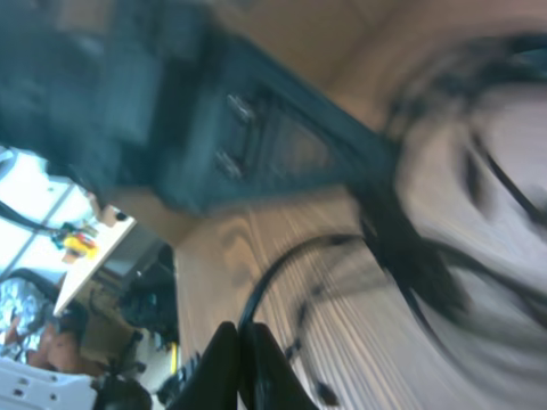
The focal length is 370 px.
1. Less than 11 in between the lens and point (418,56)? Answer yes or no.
no
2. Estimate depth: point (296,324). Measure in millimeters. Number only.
456
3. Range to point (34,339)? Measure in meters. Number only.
2.153
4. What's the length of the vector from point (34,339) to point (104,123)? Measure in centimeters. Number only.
261.4
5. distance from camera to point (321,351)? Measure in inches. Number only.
16.0
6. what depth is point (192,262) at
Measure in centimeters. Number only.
78.5
